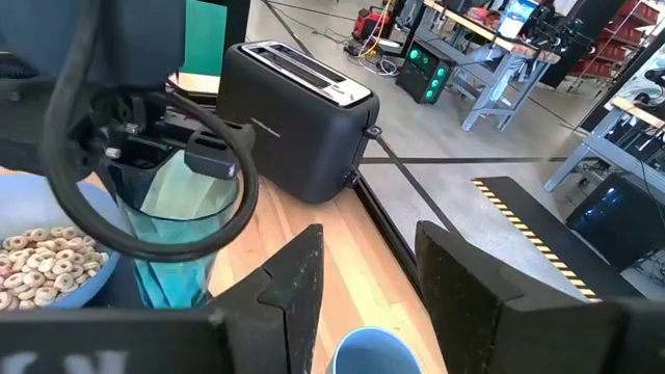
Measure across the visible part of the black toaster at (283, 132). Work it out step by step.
True size ≈ 19.9 cm
Edge pixels: (263, 173), (319, 61)
Apparent size = √((319 - 263)² + (173 - 61)²) = 125 px
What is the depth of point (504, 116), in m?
3.454
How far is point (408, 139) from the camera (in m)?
2.741
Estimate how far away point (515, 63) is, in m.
2.970
